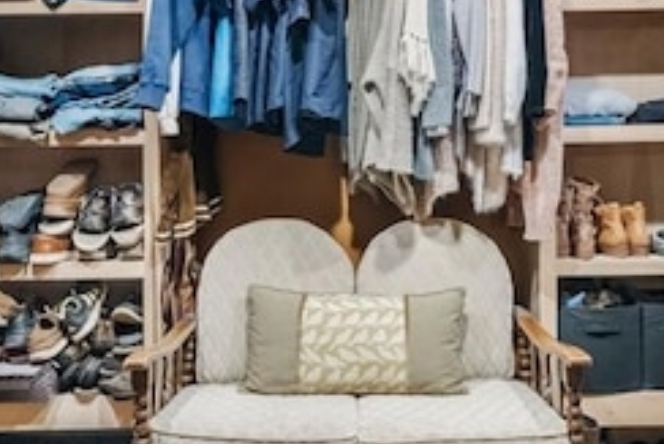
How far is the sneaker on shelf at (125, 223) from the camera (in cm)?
315.8
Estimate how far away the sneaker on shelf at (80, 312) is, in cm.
326.2
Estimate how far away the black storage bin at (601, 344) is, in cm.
313.7
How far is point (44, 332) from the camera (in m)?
3.191
